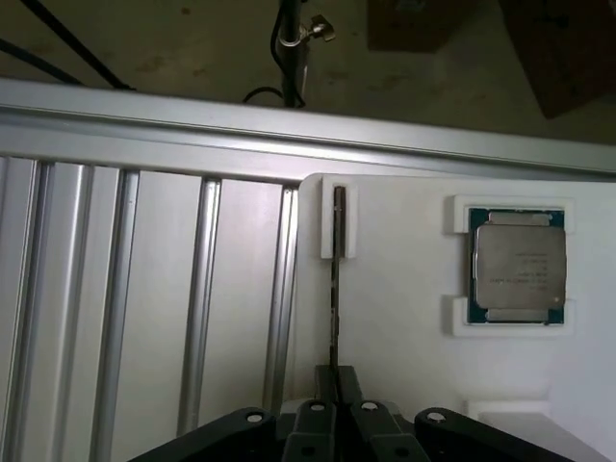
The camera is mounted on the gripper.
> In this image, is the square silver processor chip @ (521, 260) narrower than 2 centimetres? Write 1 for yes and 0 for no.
0
